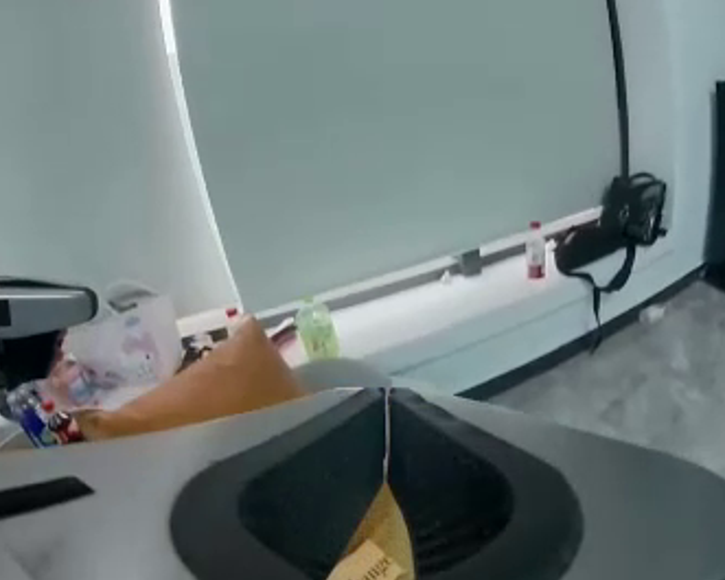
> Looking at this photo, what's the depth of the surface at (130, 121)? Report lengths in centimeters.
65 cm
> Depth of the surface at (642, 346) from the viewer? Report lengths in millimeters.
1075 mm
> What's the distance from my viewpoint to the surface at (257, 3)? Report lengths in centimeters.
60 cm
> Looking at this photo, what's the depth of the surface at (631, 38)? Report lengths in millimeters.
862 mm
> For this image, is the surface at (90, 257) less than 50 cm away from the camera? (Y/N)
N
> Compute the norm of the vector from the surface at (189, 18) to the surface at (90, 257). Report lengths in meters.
0.69 m
